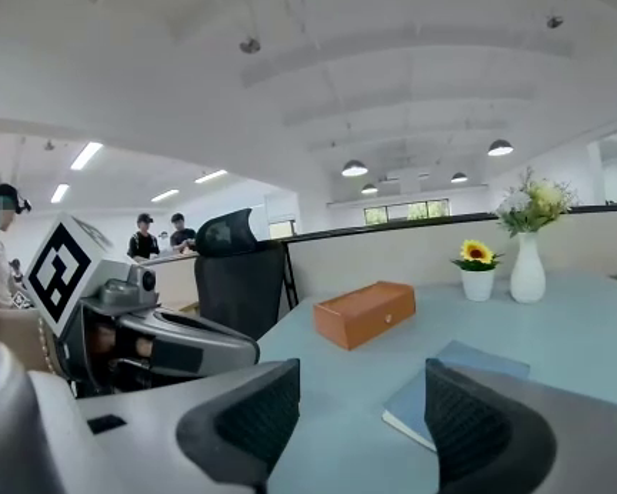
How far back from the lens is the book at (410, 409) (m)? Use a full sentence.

From where the picture was taken, the book at (410, 409) is about 0.22 meters away.

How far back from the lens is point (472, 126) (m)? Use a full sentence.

From where the picture was taken, point (472, 126) is about 3.57 meters away.

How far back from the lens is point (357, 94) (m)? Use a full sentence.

From where the picture was taken, point (357, 94) is about 3.31 meters away.

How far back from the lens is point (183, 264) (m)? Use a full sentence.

From where the picture was taken, point (183, 264) is about 1.12 meters away.

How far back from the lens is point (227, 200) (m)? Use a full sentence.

From where the picture was taken, point (227, 200) is about 5.43 meters away.

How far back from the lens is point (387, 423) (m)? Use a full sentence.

From where the picture was taken, point (387, 423) is about 0.22 meters away.

